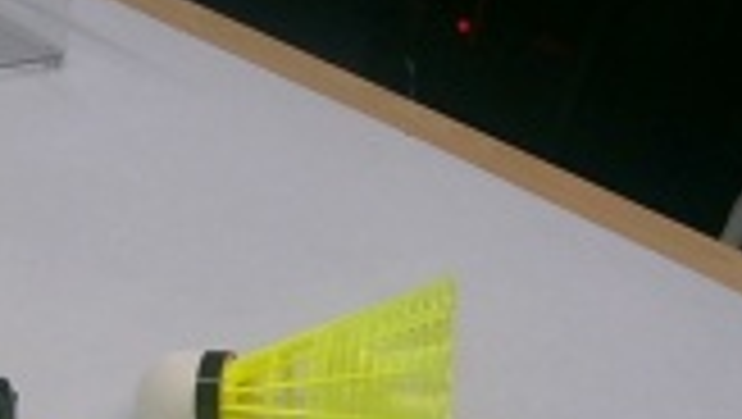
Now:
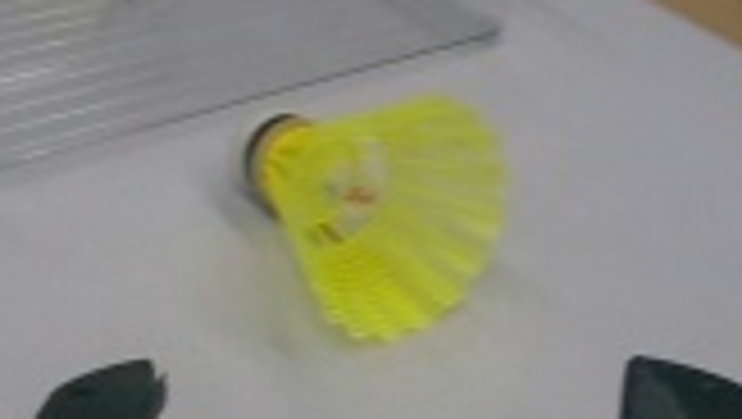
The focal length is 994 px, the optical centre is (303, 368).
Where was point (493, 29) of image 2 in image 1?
[54, 55]
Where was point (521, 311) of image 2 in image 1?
[43, 248]
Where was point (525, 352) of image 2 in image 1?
[41, 276]
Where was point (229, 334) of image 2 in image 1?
out of view
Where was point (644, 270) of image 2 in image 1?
[162, 221]
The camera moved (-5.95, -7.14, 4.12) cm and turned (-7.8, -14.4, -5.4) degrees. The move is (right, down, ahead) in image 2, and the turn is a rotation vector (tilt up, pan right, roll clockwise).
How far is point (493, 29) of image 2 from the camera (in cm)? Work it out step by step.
Same point in image 1: (54, 55)
Lens distortion: small
Without the rotation = (54, 55) rotated by (7.8, 14.4, 5.4) degrees = (340, -102)
Shift in x = 340 − 493 = -153 px
Pixels from centre = 340 − 303 = 37 px
Depth = (focal length × move right − pixels from centre × move ahead) ÷ shift = (994 × (-5.95) − 37 × 4.12) ÷ (-153) = (-5914.3 − 152.44) ÷ (-153) = -6066.74 ÷ (-153) = 39.7 cm
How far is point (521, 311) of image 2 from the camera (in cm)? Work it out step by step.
Same point in image 1: (43, 248)
Lens distortion: small
Without the rotation = (43, 248) rotated by (7.8, 14.4, 5.4) degrees = (314, 101)
Shift in y = 101 − 311 = -210 px
Pixels from centre = 101 − 368 = -267 px
Depth = (focal length × move down − pixels from centre × move ahead) ÷ shift = (994 × (-7.14) − (-267) × 4.12) ÷ (-210) = (-7097.16 − (-1100.04)) ÷ (-210) = -5997.12 ÷ (-210) = 28.6 cm
